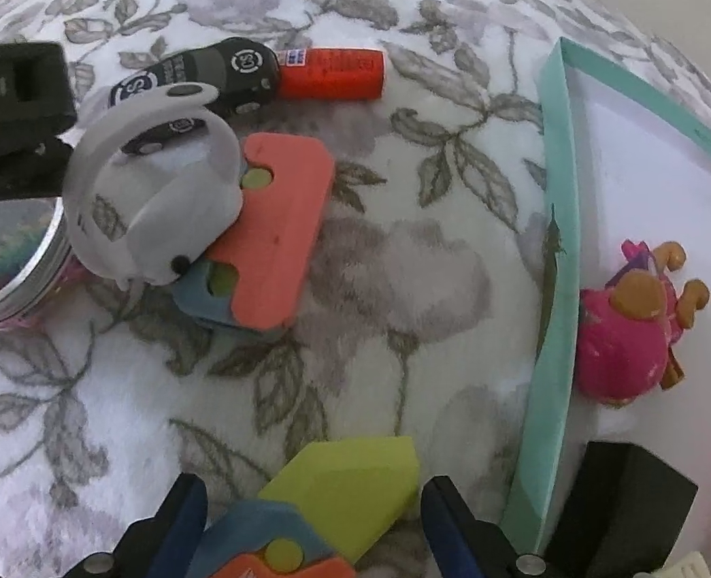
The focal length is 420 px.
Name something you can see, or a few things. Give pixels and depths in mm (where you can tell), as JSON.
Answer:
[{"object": "pink toy", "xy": [622, 333], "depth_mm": 105}, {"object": "white ring-shaped toy", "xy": [146, 198]}, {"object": "teal-rimmed white tray", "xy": [550, 298], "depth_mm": 136}]

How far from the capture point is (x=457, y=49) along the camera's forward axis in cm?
19.6

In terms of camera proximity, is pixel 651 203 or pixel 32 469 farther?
pixel 651 203

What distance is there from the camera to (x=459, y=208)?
15.8 cm

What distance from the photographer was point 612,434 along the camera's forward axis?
13.0 centimetres

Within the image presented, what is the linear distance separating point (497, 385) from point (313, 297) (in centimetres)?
6.9

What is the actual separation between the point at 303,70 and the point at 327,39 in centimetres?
5.2

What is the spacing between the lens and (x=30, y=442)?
112 mm

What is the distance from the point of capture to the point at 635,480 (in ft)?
0.314

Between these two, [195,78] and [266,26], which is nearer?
[195,78]

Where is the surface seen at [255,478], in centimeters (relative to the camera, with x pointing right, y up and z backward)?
(-3.1, -5.8, -11.7)

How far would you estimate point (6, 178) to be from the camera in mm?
69

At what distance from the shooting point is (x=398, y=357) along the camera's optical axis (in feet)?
0.443

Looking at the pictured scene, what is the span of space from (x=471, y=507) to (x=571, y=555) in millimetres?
38

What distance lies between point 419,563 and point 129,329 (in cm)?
12.6

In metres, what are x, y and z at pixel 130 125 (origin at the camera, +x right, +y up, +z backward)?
(-0.051, 0.042, -0.085)

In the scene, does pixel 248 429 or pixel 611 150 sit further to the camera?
pixel 611 150

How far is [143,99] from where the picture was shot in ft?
0.290
